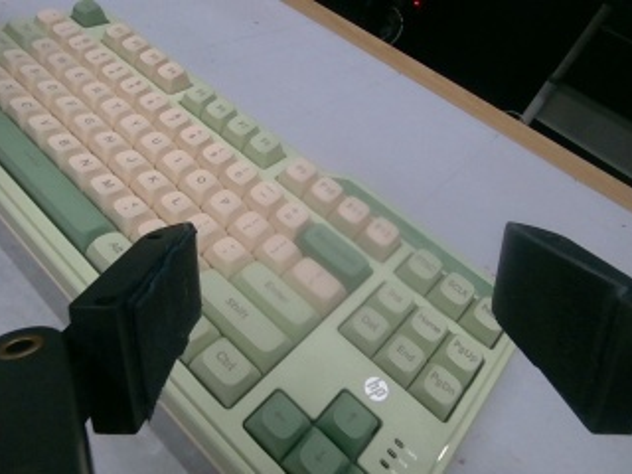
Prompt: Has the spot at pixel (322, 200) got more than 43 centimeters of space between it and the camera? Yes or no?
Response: No.

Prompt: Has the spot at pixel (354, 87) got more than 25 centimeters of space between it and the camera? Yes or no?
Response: Yes.

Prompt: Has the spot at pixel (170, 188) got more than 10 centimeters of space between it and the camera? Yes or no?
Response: Yes.

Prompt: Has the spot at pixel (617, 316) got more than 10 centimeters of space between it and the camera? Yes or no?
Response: No.

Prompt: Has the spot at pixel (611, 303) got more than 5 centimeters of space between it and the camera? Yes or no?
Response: Yes.

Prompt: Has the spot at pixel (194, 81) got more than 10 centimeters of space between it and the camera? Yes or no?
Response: Yes.

